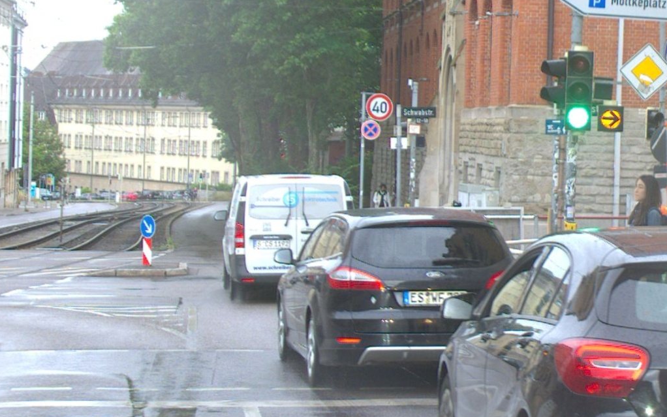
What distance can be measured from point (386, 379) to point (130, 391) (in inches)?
80.9

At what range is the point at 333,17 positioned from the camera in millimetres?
73825

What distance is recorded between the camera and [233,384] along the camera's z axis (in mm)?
18878

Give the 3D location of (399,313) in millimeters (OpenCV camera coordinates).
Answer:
(515, 816, 17448)

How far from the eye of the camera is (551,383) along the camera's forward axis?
8770mm

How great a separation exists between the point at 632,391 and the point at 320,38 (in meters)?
63.1

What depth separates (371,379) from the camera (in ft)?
58.1

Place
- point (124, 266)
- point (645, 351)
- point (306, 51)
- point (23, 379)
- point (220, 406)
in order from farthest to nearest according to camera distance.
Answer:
1. point (306, 51)
2. point (124, 266)
3. point (23, 379)
4. point (220, 406)
5. point (645, 351)

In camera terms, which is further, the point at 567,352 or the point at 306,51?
the point at 306,51

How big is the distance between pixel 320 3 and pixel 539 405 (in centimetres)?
6376

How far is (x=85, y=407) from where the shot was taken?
16.7m

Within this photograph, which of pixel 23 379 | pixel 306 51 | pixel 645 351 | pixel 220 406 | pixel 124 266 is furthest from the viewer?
pixel 306 51

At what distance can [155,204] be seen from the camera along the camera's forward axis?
4135 cm

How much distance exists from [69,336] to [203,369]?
4.68m

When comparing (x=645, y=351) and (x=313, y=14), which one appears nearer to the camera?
(x=645, y=351)

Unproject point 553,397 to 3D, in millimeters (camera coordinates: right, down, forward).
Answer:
(854, 733, 8679)

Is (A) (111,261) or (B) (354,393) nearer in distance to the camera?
(B) (354,393)

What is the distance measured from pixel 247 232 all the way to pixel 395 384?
15523 mm

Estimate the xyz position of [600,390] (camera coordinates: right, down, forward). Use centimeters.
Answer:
(104, 71, 871)

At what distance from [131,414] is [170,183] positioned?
2504 cm

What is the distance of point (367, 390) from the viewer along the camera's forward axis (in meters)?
18.1

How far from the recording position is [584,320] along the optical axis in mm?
8779

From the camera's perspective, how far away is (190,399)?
17398 millimetres
